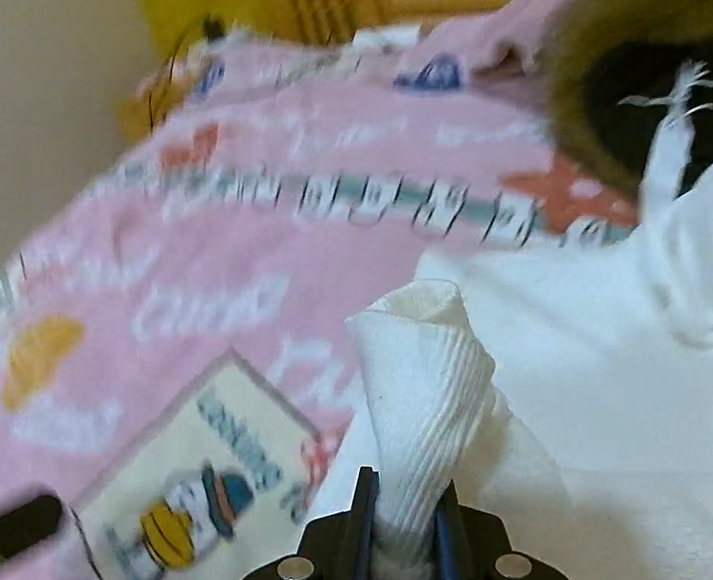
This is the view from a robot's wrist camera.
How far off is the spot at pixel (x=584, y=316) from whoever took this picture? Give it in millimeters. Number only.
268

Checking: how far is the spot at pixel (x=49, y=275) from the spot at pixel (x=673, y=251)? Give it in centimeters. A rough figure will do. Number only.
69

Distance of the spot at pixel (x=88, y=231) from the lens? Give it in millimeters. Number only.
589

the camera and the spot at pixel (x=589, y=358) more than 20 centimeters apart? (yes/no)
yes

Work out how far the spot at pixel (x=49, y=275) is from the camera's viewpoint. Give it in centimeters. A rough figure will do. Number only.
54

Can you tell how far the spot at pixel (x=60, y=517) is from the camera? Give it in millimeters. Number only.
123

